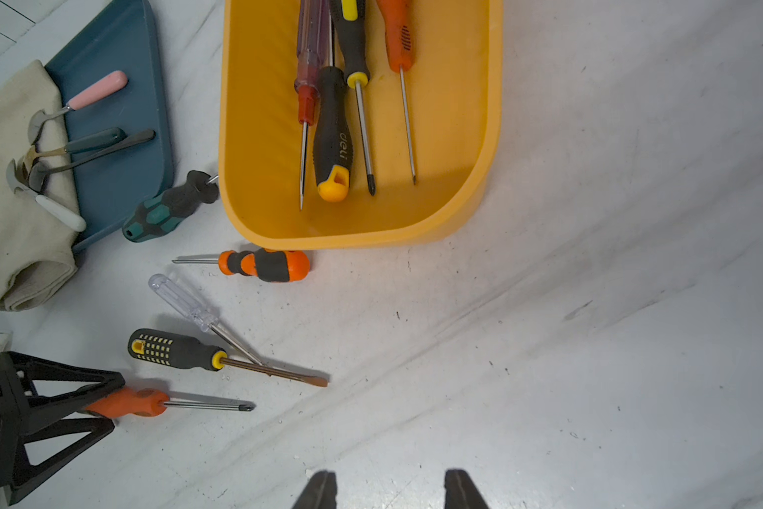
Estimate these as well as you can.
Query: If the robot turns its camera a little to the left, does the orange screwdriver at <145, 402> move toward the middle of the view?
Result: yes
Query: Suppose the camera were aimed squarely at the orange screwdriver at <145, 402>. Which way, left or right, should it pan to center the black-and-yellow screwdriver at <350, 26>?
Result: right
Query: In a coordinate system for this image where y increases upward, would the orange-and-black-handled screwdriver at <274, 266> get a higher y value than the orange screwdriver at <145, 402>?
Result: yes
